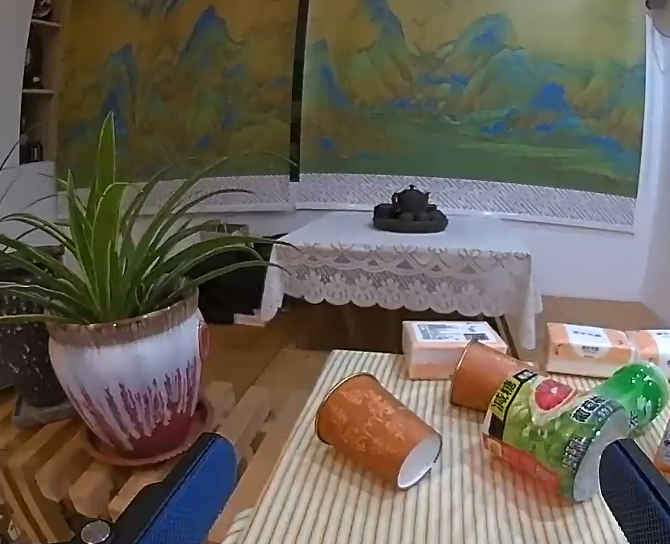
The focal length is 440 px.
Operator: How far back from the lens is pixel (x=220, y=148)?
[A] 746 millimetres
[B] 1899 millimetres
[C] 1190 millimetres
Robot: B
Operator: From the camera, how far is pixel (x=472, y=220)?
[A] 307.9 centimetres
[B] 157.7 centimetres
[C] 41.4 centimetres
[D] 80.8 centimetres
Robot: B
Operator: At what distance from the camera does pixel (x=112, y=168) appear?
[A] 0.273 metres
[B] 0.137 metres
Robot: A
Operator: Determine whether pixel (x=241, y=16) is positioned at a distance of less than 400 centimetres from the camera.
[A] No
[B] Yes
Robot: B
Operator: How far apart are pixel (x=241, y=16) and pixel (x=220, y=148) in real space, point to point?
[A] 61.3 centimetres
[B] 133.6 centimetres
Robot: A
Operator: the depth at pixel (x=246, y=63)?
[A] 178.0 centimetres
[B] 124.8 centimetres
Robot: A
